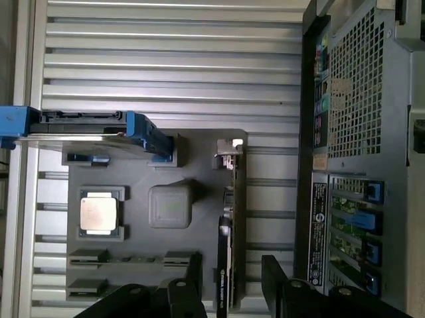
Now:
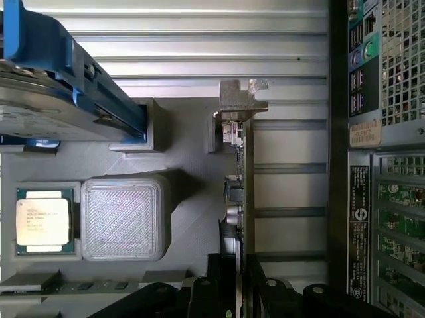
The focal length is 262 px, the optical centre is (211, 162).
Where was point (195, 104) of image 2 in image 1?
[205, 134]
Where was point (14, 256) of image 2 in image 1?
[78, 236]
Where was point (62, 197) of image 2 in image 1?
[112, 196]
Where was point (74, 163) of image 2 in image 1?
[119, 173]
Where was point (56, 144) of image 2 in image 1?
[107, 159]
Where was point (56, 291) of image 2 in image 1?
[107, 262]
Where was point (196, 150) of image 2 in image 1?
[205, 167]
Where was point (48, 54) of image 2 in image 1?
[141, 133]
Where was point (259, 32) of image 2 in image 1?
[253, 83]
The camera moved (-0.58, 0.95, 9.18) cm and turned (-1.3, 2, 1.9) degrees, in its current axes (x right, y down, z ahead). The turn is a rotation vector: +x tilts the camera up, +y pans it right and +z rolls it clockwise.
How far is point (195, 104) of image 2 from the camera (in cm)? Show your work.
In image 1: (205, 134)
Lens distortion: small
Without the rotation = (205, 134) rotated by (1.3, -2, -1.9) degrees = (195, 128)
Parallax in y = 128 - 104 = 24 px
Pixels from centre = 128 - 162 = -34 px
Depth = (focal length * move down - pixels from centre * move ahead) / parallax = (262 * 0.95 - (-34) * 9.18) / 24 = (248.9 - (-312.12)) / 24 = 561.02 / 24 = 23.4 cm
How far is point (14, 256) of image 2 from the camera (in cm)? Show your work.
In image 1: (78, 236)
Lens distortion: small
Without the rotation = (78, 236) rotated by (1.3, -2, -1.9) degrees = (70, 235)
Parallax in x = 70 - 14 = 56 px
Pixels from centre = 70 - 211 = -141 px
Depth = (focal length * move right - pixels from centre * move ahead) / parallax = (262 * (-0.58) - (-141) * 9.18) / 56 = (-151.96 - (-1294.38)) / 56 = 1142.42 / 56 = 20.4 cm
